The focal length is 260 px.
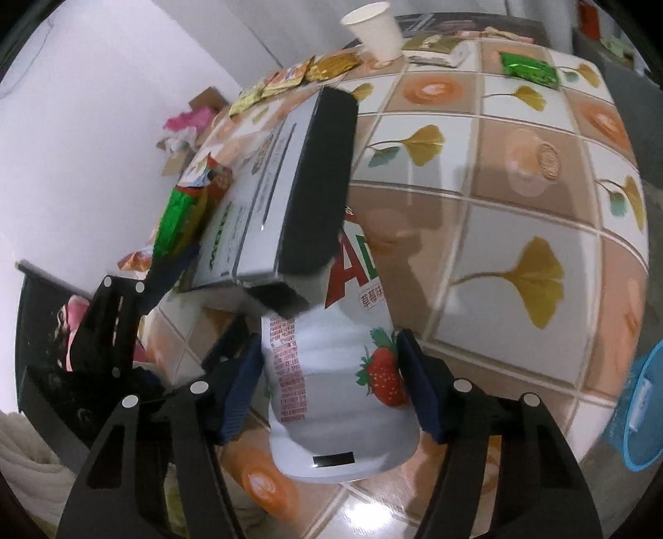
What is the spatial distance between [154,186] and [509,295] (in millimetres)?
1656

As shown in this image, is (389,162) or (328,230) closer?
(328,230)

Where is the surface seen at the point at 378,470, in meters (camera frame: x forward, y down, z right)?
(0.068, 0.067, 0.017)

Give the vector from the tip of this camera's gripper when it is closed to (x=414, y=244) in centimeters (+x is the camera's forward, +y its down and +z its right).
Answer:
(2.6, -5.6, 5.3)

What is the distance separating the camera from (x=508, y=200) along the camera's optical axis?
0.434 ft

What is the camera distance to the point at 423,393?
79 millimetres

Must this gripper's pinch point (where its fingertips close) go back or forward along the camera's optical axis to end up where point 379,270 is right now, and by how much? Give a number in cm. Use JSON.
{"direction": "forward", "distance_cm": 3.1}

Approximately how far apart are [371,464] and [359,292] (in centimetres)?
6.7

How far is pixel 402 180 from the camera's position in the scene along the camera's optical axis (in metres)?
0.178

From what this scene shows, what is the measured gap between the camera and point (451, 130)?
17.4 cm

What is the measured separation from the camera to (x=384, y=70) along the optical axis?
10.20 inches

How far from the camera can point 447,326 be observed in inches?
4.99

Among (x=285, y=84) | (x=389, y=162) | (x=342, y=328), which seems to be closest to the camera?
(x=342, y=328)

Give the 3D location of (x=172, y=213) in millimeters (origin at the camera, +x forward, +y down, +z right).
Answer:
(160, -46, -116)

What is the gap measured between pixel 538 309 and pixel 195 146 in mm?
1271

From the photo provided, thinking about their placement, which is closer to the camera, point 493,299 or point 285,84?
point 493,299

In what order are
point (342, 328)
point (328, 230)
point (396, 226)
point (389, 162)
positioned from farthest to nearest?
point (389, 162), point (396, 226), point (342, 328), point (328, 230)

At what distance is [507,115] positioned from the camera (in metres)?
0.152

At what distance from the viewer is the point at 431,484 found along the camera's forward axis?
0.094 meters

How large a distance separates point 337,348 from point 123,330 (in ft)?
0.446

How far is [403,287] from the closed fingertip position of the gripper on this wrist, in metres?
0.055

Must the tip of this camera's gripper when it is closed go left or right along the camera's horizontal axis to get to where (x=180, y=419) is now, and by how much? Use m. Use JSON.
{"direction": "left", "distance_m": 0.045}

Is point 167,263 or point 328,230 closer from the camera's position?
point 328,230

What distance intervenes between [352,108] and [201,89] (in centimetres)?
140.9

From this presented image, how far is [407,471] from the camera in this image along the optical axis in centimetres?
10.4

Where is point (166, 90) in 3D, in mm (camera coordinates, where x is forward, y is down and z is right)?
(960, -1065, -940)

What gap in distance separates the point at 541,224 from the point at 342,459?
0.164 metres
